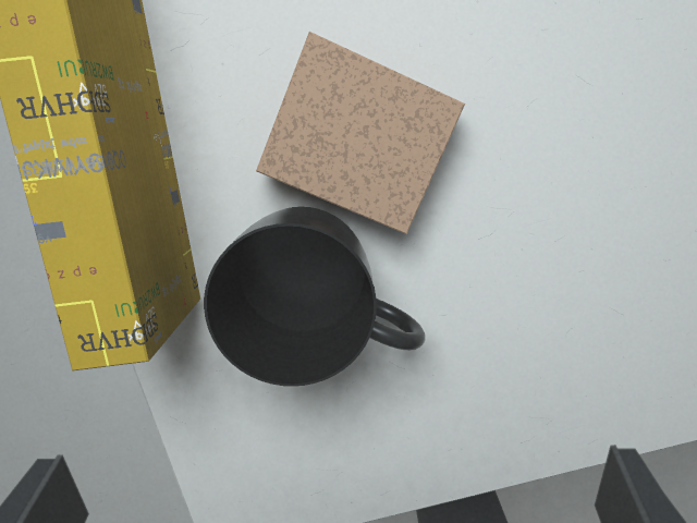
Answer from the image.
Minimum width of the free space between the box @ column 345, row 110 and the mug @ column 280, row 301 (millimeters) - 8 millimetres
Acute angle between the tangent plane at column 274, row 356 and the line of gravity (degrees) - 1°
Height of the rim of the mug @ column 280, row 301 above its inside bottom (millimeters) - 70 millimetres
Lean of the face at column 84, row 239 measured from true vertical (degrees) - 90°
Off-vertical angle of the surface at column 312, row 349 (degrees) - 2°
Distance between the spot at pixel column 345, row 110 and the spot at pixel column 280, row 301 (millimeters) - 126 millimetres
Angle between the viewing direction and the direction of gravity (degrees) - 14°
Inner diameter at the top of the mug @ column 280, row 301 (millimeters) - 83 millimetres
